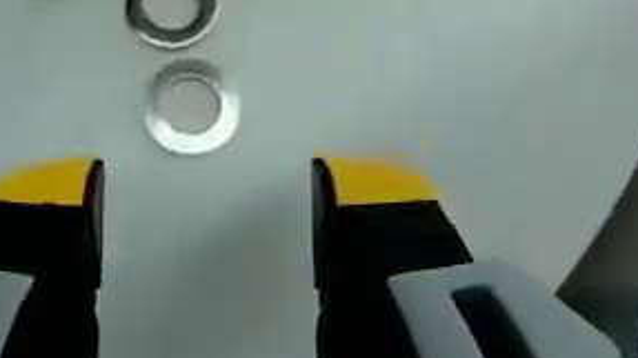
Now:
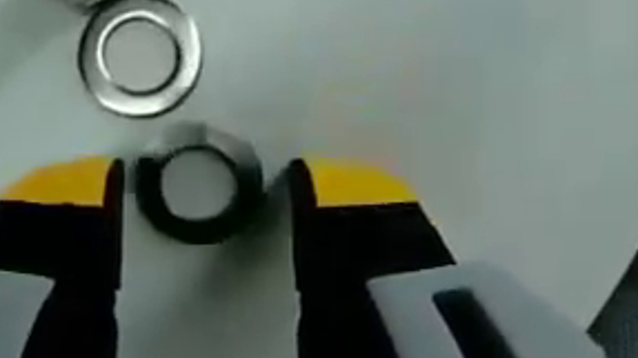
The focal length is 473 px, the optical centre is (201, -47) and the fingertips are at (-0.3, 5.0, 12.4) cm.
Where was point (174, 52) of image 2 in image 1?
[199, 11]
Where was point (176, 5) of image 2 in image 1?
out of view
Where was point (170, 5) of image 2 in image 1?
out of view
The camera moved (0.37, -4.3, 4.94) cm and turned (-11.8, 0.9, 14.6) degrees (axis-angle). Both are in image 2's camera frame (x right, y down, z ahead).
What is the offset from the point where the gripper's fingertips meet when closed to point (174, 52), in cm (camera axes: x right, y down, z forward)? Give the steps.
Same point in image 1: (199, 11)
Lens distortion: small
With the camera's turn undone = (199, 11) rotated by (11.8, -0.9, -14.6) degrees = (194, -86)
Shift in y = -86 - 52 = -138 px
Pixels from centre = -86 - (-47) = -39 px
Depth = (focal length · move down - pixels from centre · move ahead) / shift = (473 · (-4.3) - (-39) · 4.94) / (-138) = (-2033.9 - (-192.66)) / (-138) = -1841.24 / (-138) = 13.3 cm
Right of the camera = (x - centre x) · depth / focal length = (174 - 201) · 13.3 / 473 = -0.8 cm
Down from the camera = (y - centre y) · depth / focal length = (52 - (-47)) · 13.3 / 473 = 2.8 cm
Offset = (right, down, depth) - fingertips = (-0.8, 2.8, 13.3) - (-0.3, 5.0, 12.4) = (-0.5, -2.2, 0.9) cm
If I closed now, would that point be between the fingertips? no
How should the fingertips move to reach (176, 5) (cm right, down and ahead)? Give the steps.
Same point in image 1: out of view, so can't triangulate
Estimated depth ≈ 14.0 cm
Right of the camera = (x - centre x) · depth / focal length = (176 - 201) · 14.0 / 473 = -0.7 cm
Down from the camera = (y - centre y) · depth / focal length = (5 - (-47)) · 14.0 / 473 = 1.5 cm
Offset = (right, down, depth) - fingertips = (-0.7, 1.5, 14.0) - (-0.3, 5.0, 12.4) = (-0.4, -3.5, 1.6) cm
If I closed now, would that point be between the fingertips? no
